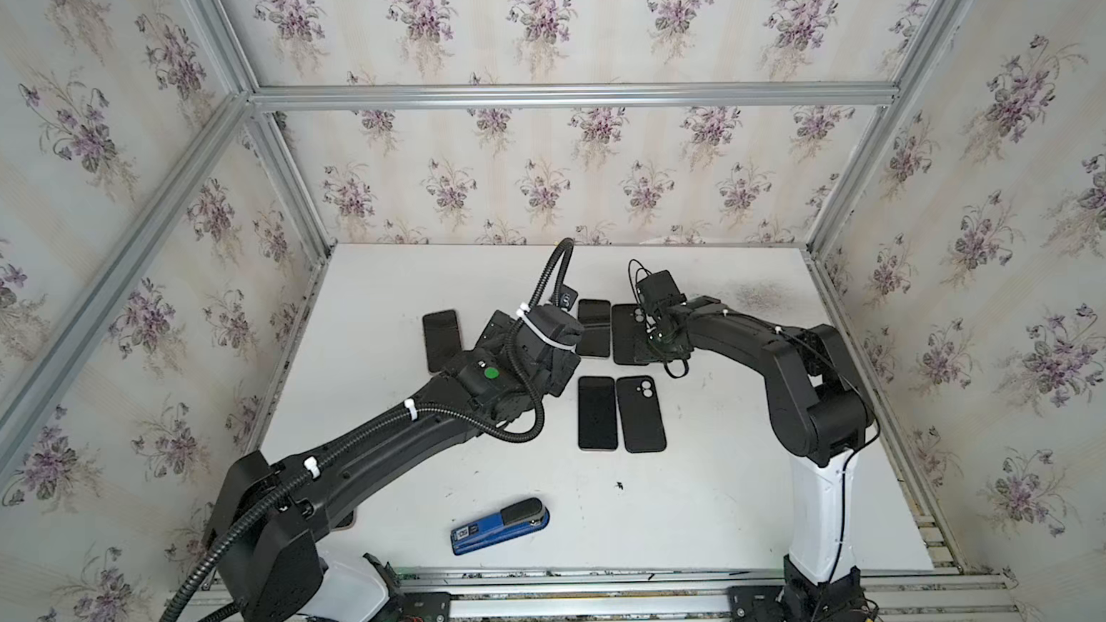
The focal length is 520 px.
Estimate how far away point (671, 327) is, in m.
0.777
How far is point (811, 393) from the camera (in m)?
0.562
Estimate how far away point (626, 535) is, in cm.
82.0
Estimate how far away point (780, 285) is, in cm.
118.1
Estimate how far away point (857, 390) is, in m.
0.574
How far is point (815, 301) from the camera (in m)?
1.155
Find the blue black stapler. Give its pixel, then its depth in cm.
(530, 514), 78.7 cm
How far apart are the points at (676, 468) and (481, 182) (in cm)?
72.0
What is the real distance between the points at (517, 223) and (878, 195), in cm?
77.6
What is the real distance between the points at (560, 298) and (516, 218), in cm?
59.0
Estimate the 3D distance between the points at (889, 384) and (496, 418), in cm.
89.3
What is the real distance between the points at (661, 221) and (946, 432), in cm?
69.0
